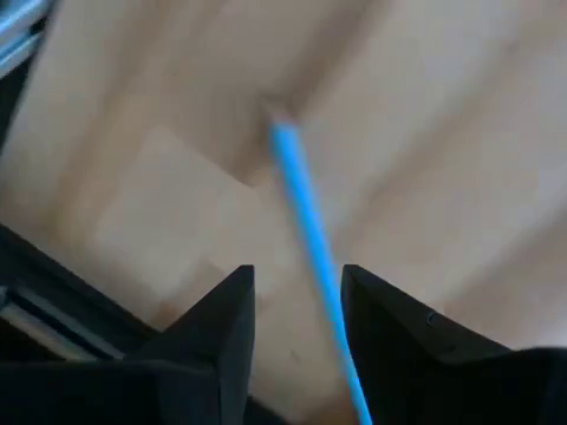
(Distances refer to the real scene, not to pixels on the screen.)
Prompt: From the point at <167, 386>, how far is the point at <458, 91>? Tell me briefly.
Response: 129 millimetres or so.

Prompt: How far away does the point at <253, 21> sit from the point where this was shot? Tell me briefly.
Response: Roughly 129 millimetres from the viewpoint.

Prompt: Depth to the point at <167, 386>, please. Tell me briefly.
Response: About 38 millimetres from the camera.

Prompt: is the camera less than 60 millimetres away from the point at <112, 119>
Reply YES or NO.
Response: NO

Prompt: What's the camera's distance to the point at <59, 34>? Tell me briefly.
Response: Estimated at 138 millimetres.

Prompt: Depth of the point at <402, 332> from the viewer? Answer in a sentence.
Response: It's about 68 millimetres away.

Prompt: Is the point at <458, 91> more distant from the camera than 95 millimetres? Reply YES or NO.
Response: YES

